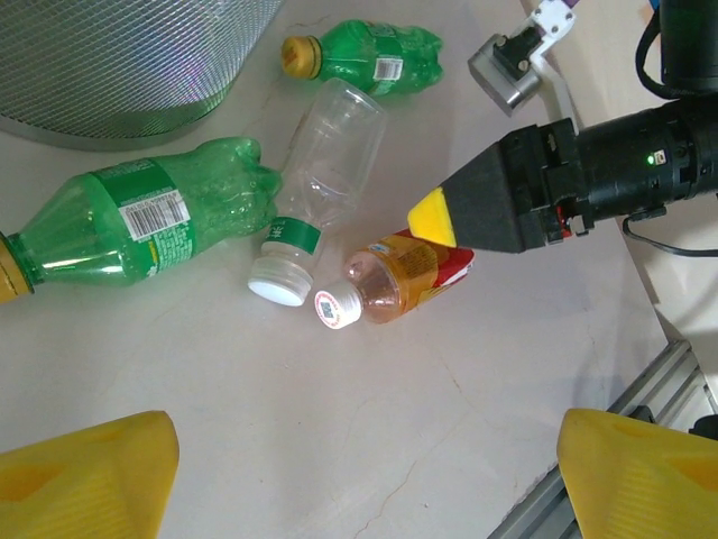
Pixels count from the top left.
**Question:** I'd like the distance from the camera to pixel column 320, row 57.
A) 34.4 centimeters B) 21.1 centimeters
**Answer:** A

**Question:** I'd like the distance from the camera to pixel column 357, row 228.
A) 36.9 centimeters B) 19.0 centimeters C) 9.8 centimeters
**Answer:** A

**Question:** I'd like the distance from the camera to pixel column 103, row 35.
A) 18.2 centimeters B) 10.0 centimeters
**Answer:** A

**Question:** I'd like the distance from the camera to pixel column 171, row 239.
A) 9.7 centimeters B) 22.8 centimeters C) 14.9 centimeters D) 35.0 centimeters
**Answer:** B

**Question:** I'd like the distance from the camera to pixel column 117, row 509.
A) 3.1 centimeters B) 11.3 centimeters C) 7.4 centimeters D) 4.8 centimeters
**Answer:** C

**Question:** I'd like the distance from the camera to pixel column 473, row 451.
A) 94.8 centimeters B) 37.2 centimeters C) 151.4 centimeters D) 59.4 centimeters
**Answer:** B

